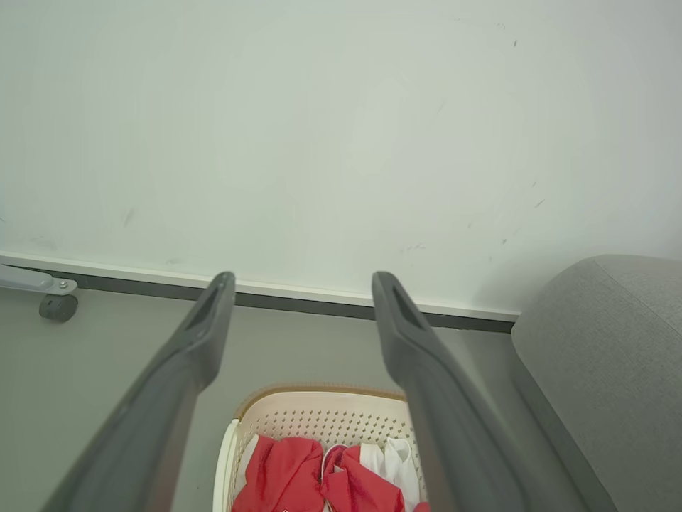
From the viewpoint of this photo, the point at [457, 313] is 0.837 m away.
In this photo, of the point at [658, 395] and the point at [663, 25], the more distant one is the point at [663, 25].
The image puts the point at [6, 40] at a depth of 0.452 m.
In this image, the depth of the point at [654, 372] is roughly 0.478 m.
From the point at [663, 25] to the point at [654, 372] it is 0.541 m.
